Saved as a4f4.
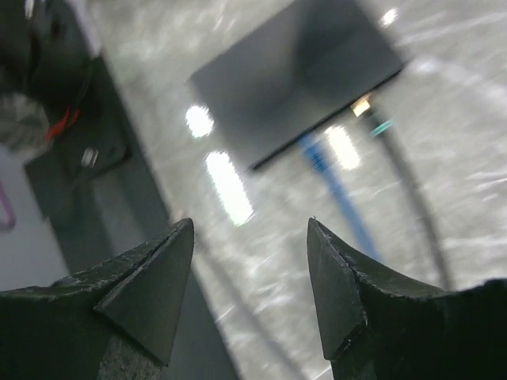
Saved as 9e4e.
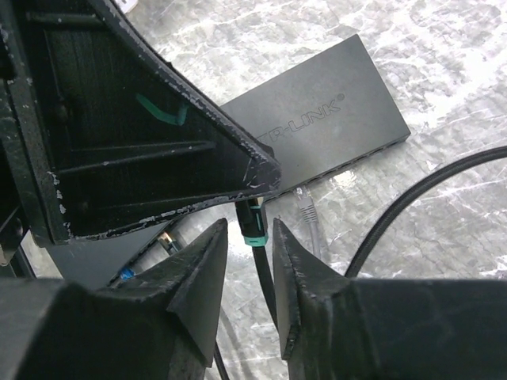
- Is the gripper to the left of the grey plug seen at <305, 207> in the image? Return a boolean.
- True
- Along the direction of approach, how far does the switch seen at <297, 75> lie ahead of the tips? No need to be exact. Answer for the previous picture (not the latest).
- 0.16 m
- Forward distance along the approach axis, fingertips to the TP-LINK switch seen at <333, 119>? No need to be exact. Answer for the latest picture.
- 0.13 m
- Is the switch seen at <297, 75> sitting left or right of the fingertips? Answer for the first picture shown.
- Right
